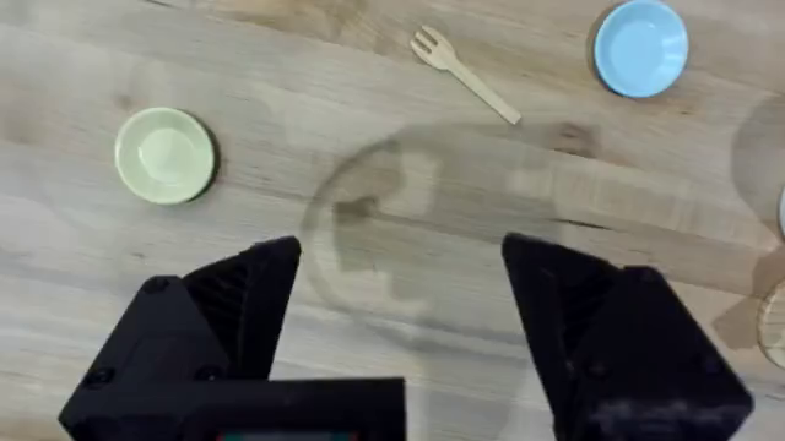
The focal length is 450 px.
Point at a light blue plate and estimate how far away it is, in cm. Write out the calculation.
Location: (642, 43)
Edge pixels: (594, 49), (687, 49)
Size in pixels = 687 - 594 = 93 px
Real size ~ 8.0 cm
Distance from the camera = focal length * real size / size in pixels = 450 * 8.0 / 93 = 38.7 cm
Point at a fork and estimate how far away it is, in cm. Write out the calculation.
Location: (432, 47)
Edge pixels: (417, 31), (500, 115)
Size in pixels = sqrt((500 - 417)**2 + (115 - 31)**2) = 118 px
Real size ~ 9.9 cm
Distance from the camera = focal length * real size / size in pixels = 450 * 9.9 / 118 = 37.8 cm
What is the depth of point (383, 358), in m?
0.411
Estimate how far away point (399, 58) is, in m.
0.379
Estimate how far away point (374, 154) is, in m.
0.388
